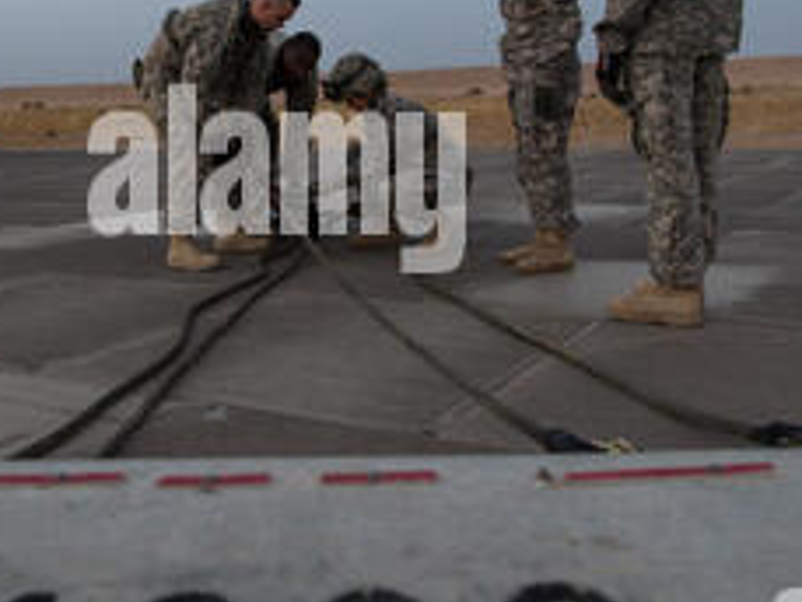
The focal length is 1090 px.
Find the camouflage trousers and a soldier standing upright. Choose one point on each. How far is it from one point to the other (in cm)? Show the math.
Camouflage trousers: at (681, 159), depth ≈ 341.7 cm
Soldier standing upright: at (670, 15), depth ≈ 342.7 cm
Difference in the image plane ≈ 45.4 cm
Depth difference = 342.7 - 341.7 = 1.0 cm
Straight-line distance = sqrt(difference in the image plane^2 + depth difference^2) = sqrt(45.4^2 + 1.0^2) = 45.4 cm
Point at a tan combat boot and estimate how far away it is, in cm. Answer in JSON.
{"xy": [660, 306], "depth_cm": 351.4}
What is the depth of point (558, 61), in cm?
432.2
